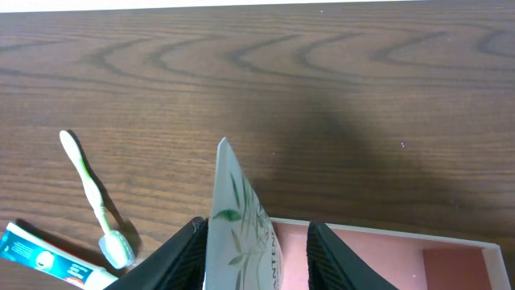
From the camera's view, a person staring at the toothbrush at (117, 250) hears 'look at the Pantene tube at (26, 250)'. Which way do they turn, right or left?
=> left
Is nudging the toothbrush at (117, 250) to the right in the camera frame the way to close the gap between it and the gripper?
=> yes
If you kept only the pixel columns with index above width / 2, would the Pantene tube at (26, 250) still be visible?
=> no
